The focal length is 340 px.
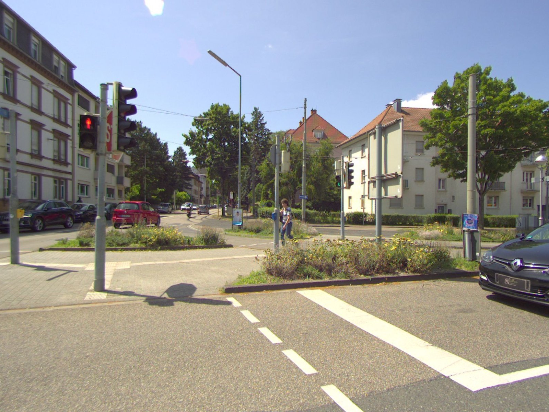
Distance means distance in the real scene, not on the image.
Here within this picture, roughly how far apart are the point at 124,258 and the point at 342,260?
206 inches

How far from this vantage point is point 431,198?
38.6m

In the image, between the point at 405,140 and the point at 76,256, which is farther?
the point at 405,140

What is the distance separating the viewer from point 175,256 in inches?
346

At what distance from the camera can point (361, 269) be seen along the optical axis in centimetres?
713

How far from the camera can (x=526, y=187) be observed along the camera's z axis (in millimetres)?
39895

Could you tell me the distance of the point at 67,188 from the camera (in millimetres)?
30223

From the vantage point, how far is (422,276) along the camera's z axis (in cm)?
737

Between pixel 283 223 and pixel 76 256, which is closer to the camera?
pixel 76 256

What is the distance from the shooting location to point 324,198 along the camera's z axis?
4942 cm

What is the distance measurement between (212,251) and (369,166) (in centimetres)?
493

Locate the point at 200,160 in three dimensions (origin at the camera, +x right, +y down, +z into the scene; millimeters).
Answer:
(-9506, -5611, 42967)

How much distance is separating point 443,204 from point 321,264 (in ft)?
124

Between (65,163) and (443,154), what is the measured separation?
31.6m

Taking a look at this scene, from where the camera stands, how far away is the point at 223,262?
26.7ft

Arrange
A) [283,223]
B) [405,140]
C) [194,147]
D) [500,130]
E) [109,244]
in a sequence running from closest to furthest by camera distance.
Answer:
[109,244] → [283,223] → [500,130] → [405,140] → [194,147]

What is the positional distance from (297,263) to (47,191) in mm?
27668

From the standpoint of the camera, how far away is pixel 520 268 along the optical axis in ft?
17.4

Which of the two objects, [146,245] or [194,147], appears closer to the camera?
[146,245]

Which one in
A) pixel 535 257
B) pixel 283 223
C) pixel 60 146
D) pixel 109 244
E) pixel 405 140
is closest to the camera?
pixel 535 257

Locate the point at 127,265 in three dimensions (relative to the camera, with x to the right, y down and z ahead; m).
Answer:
(-3.25, 1.26, 7.36)

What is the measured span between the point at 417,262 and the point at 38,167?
1118 inches

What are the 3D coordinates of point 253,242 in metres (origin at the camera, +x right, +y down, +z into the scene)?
(-0.77, 1.27, 12.12)
